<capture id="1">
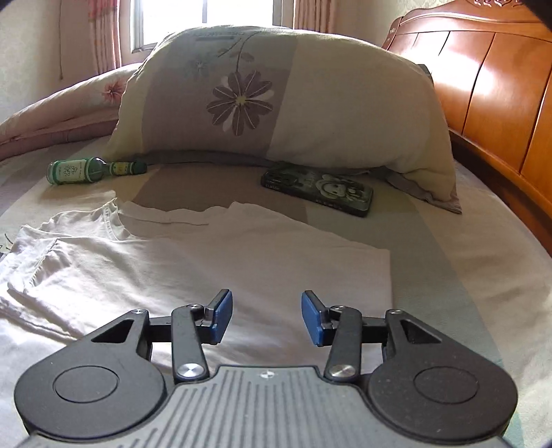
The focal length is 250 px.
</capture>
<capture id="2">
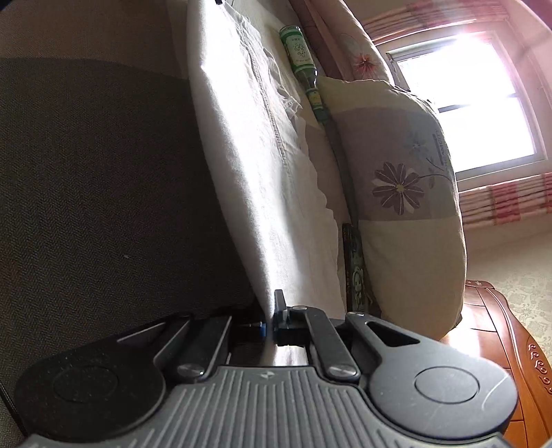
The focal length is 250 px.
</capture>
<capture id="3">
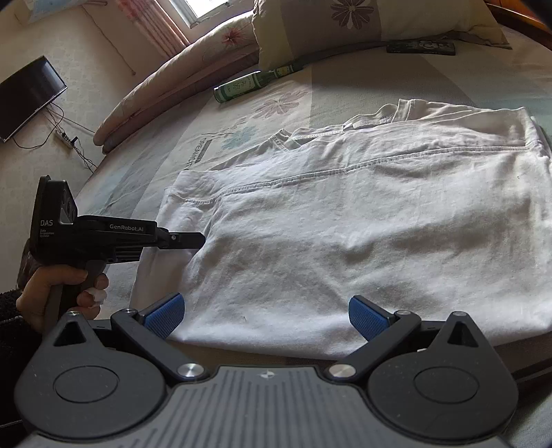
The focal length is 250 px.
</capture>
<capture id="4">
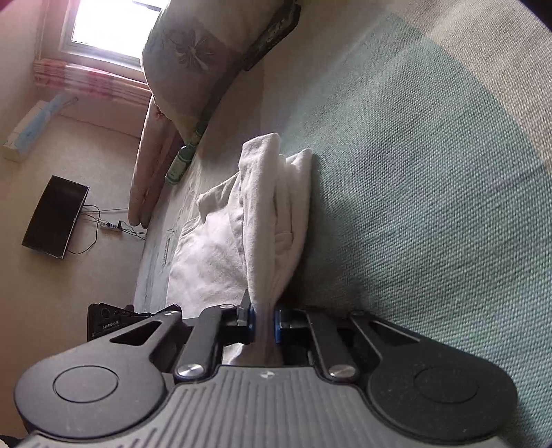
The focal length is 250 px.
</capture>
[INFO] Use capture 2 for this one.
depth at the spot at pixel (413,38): 164cm
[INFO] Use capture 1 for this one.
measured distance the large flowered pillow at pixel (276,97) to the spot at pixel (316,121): 7cm
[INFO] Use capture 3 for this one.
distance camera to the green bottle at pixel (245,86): 58cm
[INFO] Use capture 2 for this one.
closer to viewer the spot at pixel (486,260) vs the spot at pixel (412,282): the spot at pixel (412,282)
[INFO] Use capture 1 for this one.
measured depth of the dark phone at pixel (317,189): 35cm
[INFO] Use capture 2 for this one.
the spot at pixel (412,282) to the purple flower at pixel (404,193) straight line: 17cm
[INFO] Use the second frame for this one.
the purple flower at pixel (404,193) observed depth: 44cm
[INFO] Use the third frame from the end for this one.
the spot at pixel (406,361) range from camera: 6cm
